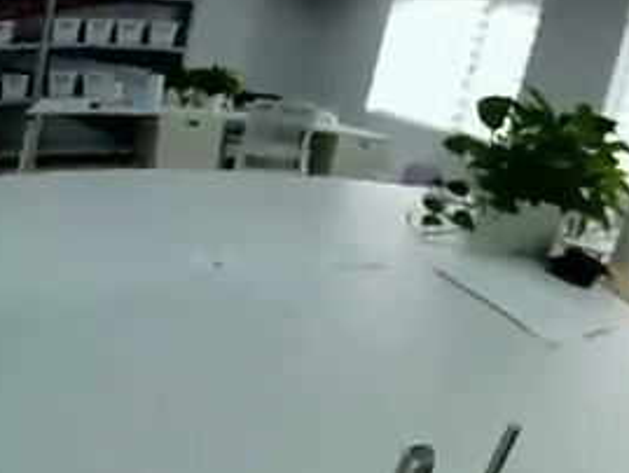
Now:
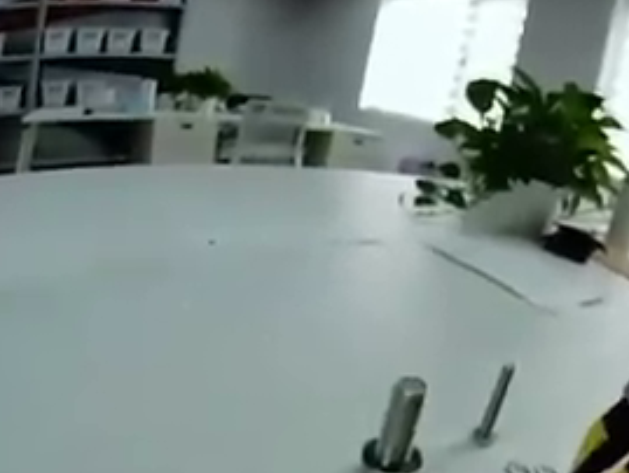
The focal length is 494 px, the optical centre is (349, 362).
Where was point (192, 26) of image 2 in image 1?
[203, 21]
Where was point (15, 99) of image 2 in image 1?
[21, 88]
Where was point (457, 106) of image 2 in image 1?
[465, 115]
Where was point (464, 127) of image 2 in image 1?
[473, 145]
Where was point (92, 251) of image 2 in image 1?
[96, 269]
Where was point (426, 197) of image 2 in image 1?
[433, 217]
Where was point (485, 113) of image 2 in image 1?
[495, 130]
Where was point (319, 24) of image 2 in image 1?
[330, 25]
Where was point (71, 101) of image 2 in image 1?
[78, 93]
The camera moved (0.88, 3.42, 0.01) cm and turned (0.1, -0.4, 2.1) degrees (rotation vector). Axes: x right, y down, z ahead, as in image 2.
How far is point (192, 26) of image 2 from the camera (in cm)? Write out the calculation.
In image 1: (203, 21)
Lens distortion: too large to triangulate
Estimated depth ≈ 408.5 cm
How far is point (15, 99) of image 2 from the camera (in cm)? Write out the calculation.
In image 1: (21, 88)
Lens distortion: too large to triangulate
Estimated depth ≈ 348.0 cm
